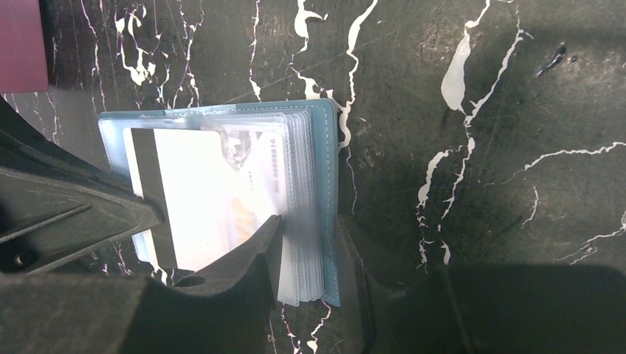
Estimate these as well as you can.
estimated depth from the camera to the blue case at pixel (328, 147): 14 cm
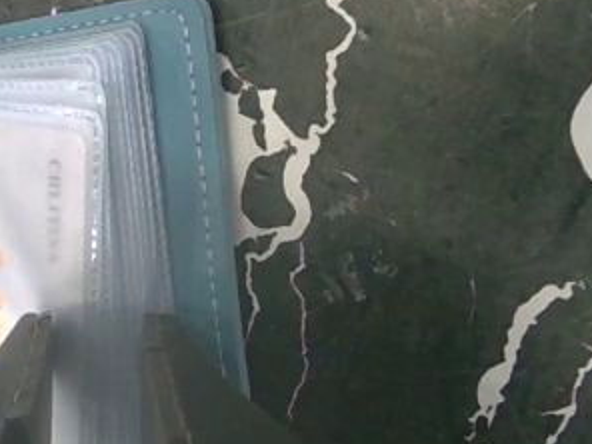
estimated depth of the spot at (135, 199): 14 cm
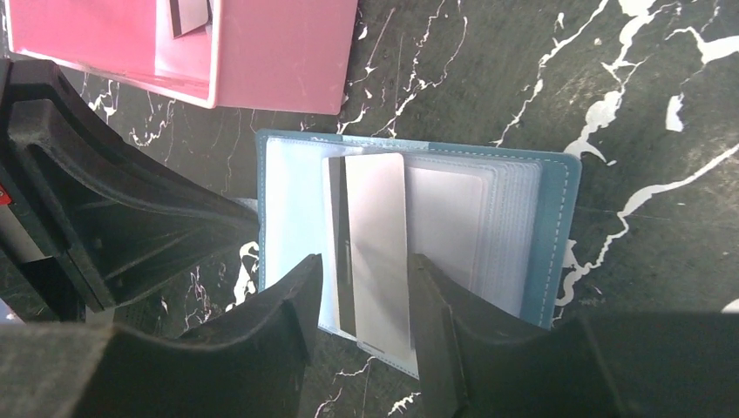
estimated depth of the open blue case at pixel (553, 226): 14 cm
